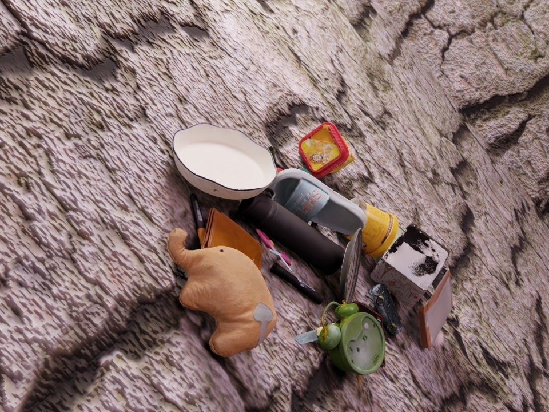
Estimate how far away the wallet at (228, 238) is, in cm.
94.6
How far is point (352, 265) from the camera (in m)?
1.10
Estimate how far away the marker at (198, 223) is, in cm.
93.6
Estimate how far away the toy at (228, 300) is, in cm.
84.6
